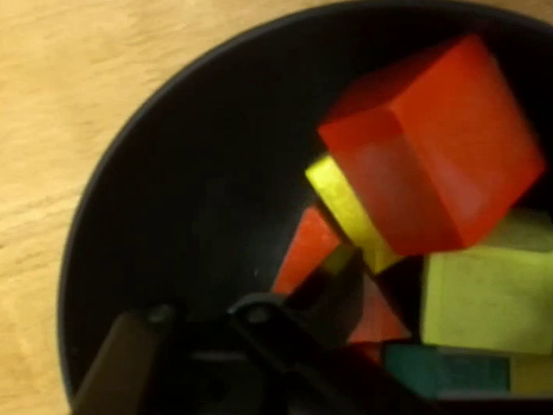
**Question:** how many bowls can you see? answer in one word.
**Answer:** one

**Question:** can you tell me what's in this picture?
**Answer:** a dark gripper is reaching into a round container holding several colourful blocks, on a light wooden surface.

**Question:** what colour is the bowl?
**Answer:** black

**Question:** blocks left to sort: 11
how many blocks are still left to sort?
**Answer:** there are 11 blocks left to sort.

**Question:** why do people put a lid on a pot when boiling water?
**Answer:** a lid keeps the heat in so the water boils faster.

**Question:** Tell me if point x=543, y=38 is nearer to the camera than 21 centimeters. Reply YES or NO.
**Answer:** YES.

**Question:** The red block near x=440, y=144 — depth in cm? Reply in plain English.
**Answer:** The camera sees the red block near x=440, y=144 at a depth of 12 centimeters.

